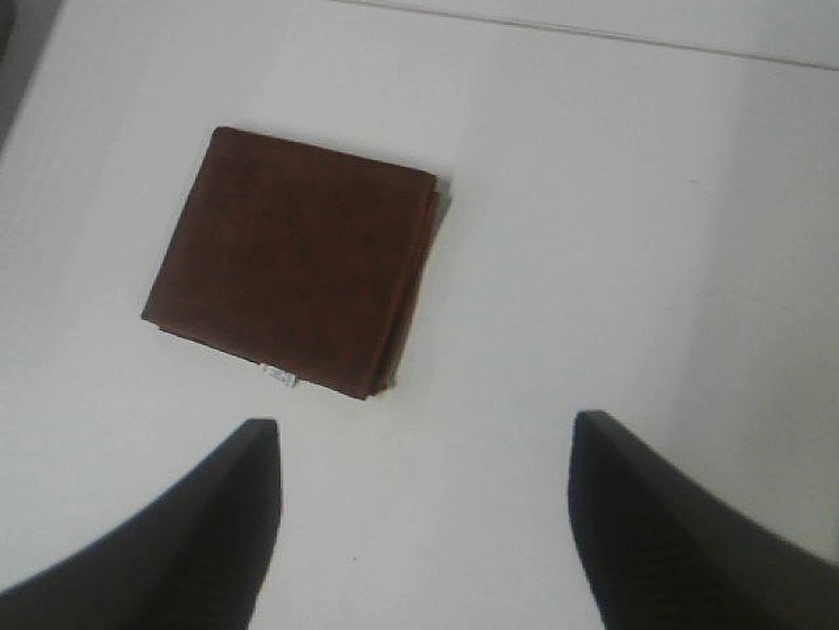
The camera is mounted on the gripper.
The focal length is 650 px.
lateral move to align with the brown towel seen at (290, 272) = left: 77 mm
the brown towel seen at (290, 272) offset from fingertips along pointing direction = 298 mm
